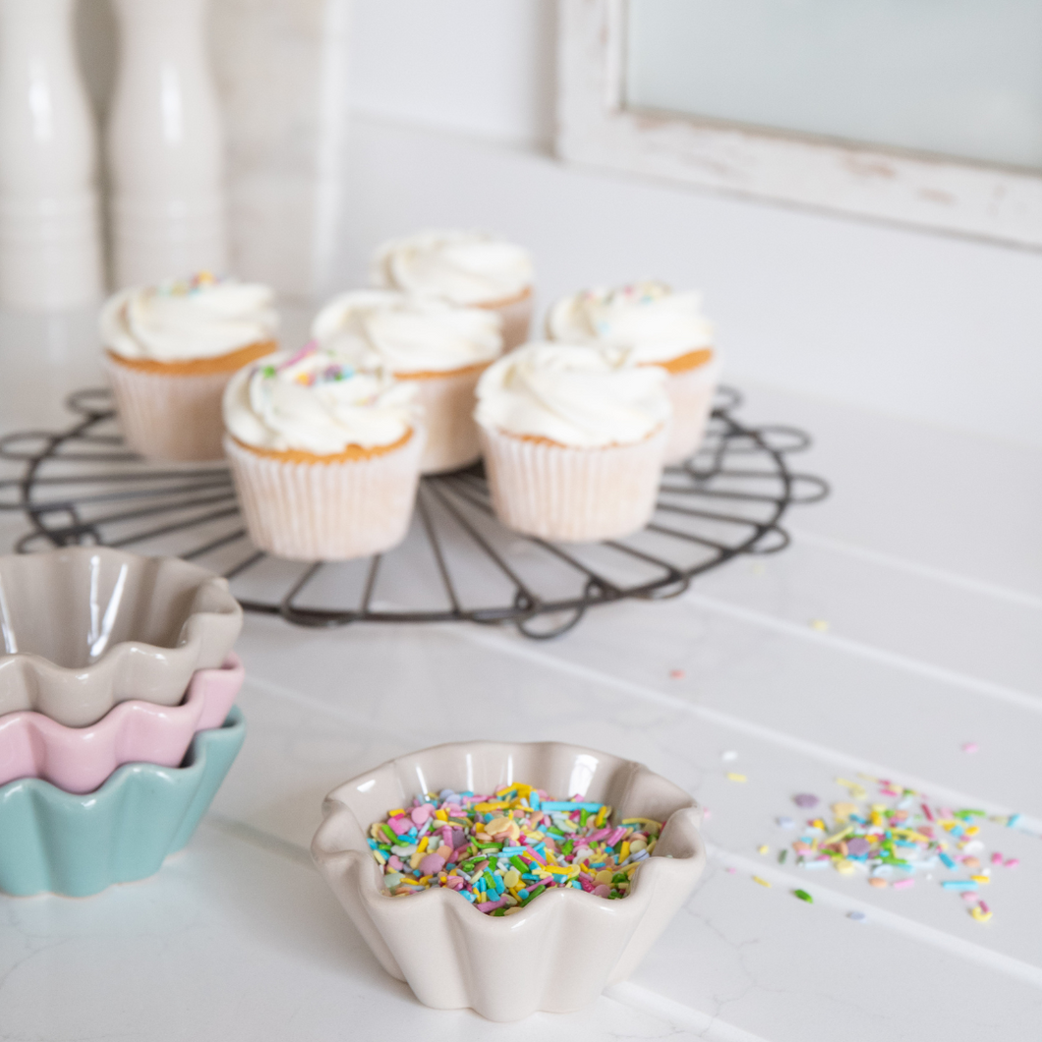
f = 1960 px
The pile of sprinkles at (509, 846) is at a depth of 52 cm.
Comparing the white frosting swirl at (407, 331) and the scalloped ceramic dish at (549, 923), the more distant object is the white frosting swirl.
Judging by eye, the cupcake at (322, 454) is 66 cm from the camera.
